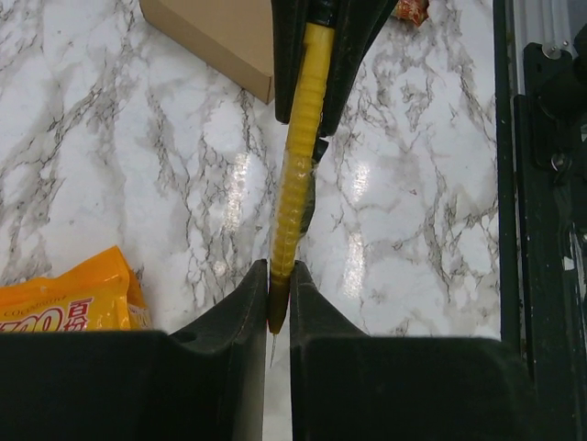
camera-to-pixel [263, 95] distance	0.403 m.
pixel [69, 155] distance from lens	0.363 m.
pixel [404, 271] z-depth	0.385 m.
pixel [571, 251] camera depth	0.426 m.
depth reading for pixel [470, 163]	0.440 m.
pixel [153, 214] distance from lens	0.359 m.
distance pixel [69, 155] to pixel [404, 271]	0.368 m.
